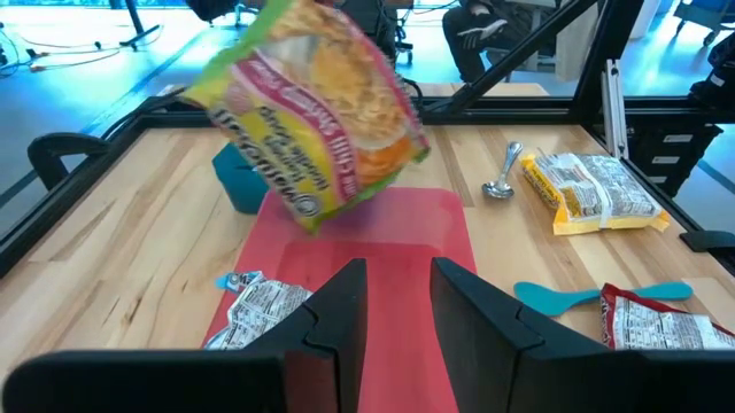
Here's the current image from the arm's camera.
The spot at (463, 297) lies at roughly 79 mm from the camera.
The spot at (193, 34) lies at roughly 3854 mm from the camera.
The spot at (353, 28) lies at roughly 225 mm from the camera.
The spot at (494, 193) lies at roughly 455 mm from the camera.
